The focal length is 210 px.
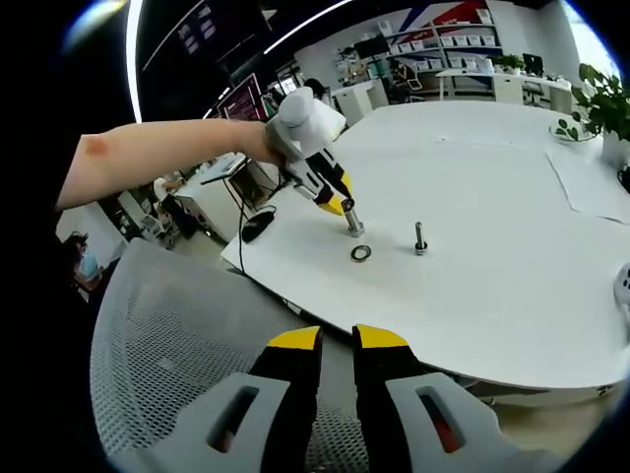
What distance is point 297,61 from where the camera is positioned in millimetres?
3264

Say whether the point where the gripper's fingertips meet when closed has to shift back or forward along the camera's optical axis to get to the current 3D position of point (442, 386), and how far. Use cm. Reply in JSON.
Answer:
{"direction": "back", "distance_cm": 7.9}

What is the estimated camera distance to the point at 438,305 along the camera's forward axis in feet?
0.77

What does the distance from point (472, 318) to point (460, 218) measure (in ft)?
0.60

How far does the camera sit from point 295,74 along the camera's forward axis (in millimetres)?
3450

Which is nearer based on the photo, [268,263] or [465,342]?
[465,342]

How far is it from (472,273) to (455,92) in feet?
16.07

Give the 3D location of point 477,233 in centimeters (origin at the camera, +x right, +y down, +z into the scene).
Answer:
(24.6, -0.4, 27.5)

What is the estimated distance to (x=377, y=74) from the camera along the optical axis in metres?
3.19

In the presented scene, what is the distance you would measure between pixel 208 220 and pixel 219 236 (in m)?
0.56

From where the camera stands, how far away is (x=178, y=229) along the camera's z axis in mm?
3405

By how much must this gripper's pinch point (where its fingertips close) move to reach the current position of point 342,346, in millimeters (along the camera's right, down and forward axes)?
(10, 100, 134)

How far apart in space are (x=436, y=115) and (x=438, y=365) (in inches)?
35.32

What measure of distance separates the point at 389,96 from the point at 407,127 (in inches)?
154.51

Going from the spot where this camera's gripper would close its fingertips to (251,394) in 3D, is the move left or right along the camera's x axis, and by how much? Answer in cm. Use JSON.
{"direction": "left", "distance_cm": 3.8}

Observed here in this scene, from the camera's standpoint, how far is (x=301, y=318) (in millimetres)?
327

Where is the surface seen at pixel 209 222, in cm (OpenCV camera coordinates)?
(-145.8, -16.5, 227.3)

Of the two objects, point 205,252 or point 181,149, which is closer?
point 181,149

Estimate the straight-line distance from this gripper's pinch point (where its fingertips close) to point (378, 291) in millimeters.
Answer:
178

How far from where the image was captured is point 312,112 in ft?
0.61

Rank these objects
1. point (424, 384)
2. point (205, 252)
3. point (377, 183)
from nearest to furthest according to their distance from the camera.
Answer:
1. point (424, 384)
2. point (377, 183)
3. point (205, 252)

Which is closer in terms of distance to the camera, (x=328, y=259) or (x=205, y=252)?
(x=328, y=259)

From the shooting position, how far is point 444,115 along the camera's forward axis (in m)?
0.66

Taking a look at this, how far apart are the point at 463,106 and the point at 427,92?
409.5cm

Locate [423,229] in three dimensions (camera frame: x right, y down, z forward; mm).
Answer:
(167, -11, 332)

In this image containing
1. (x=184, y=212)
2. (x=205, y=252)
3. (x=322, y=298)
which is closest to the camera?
(x=322, y=298)

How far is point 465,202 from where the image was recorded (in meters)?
0.33
